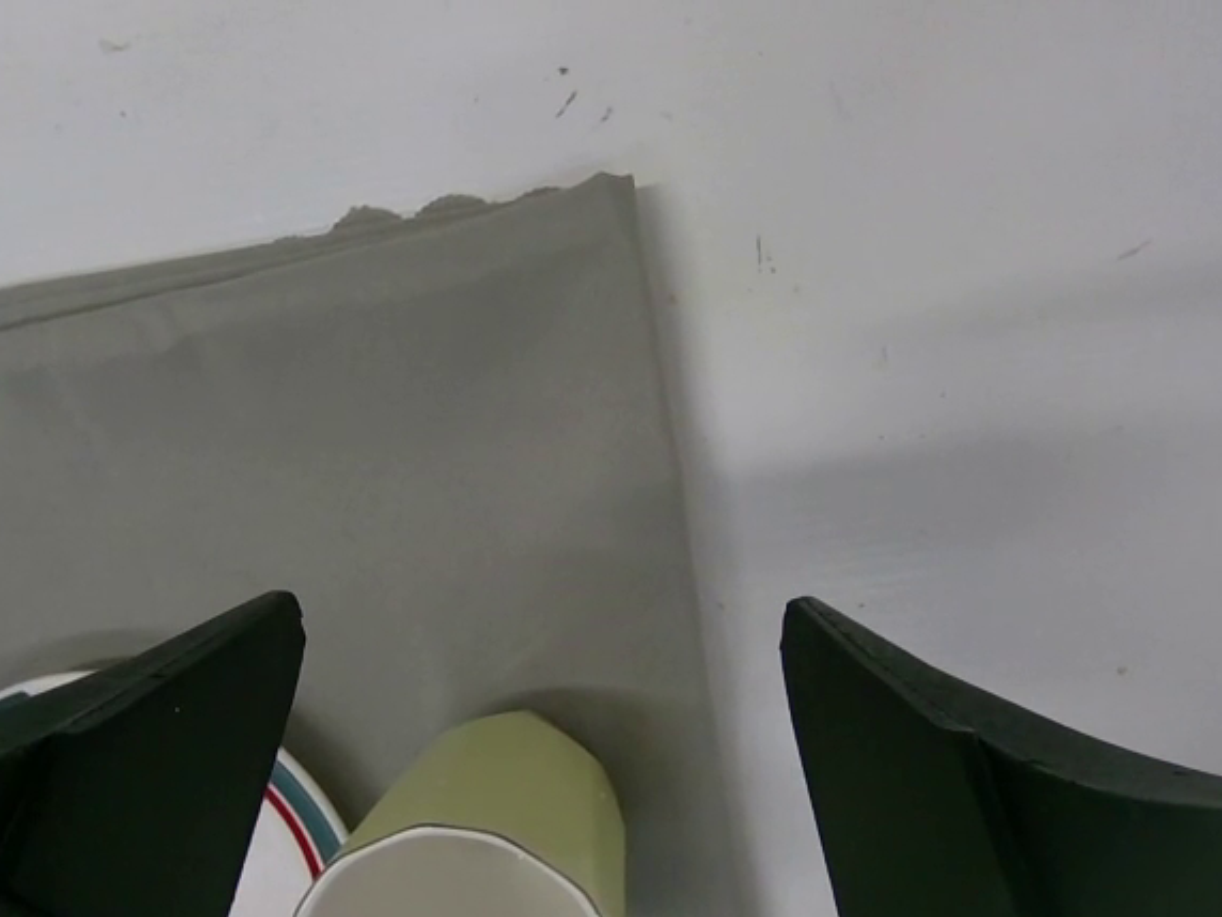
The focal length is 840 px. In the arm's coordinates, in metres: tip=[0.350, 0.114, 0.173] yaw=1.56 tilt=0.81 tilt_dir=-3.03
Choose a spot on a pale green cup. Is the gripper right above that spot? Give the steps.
Pale green cup: pixel (468, 909)
Going straight down, the gripper lands at: (612, 532)
Error right in the image ≈ -0.026 m
Error up in the image ≈ -0.084 m
Image right, in the arm's axes = (cos(yaw), sin(yaw)) = (cos(1.56), sin(1.56)) = (0.011, 1.000)
Image up, in the arm's axes = (-sin(yaw), cos(yaw)) = (-1.000, 0.011)
Move = error right × image right + error up × image up = -0.026 × (0.011, 1.000) + (-0.084) × (-1.000, 0.011) = (0.084, -0.027) m
Goal = tip + move = (0.350, 0.114) + (0.084, -0.027) = (0.434, 0.087) m
Distance to move = √(0.084² + (-0.027)²) = 0.088 m
Lined up (within 0.02 m)? 0.088 ≥ 0.02, so no
